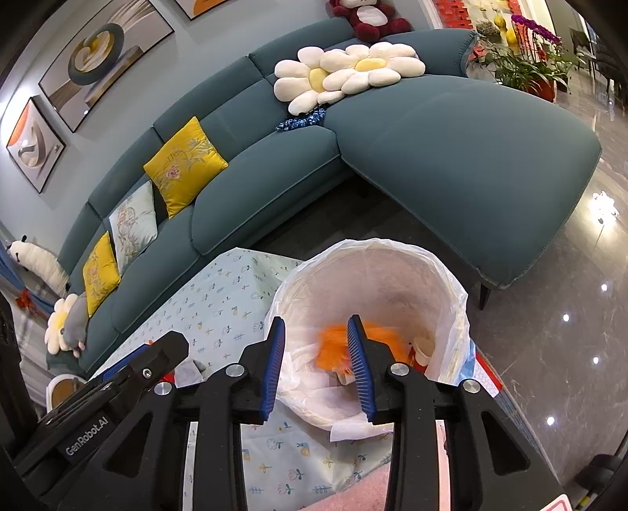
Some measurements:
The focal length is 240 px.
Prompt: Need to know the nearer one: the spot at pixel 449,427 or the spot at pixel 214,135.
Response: the spot at pixel 449,427

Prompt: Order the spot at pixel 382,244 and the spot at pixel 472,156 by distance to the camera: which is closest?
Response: the spot at pixel 382,244

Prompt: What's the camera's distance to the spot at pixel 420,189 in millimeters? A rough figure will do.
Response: 497 millimeters

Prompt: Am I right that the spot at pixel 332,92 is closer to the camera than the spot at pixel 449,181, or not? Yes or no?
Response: no

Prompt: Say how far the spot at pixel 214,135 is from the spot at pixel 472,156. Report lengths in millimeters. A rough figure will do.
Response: 1240 millimeters

